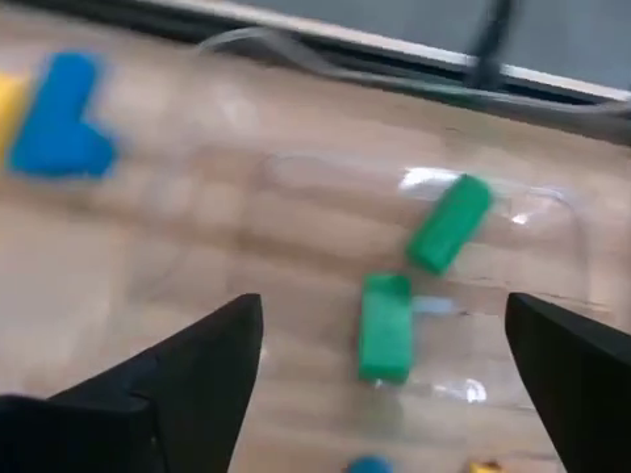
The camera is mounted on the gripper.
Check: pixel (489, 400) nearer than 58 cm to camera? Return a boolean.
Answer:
true
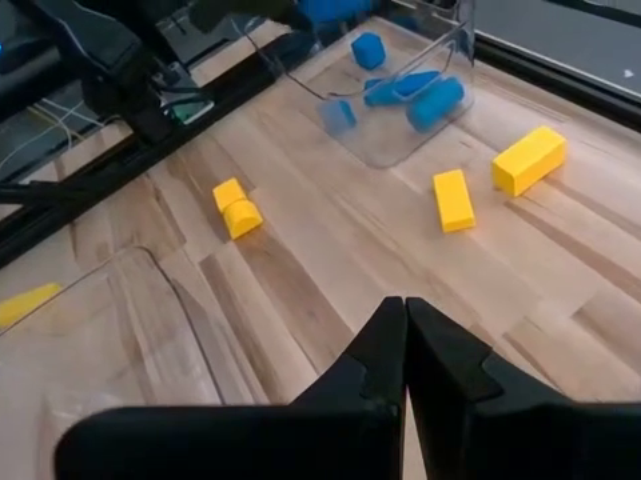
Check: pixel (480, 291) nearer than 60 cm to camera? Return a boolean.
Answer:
true
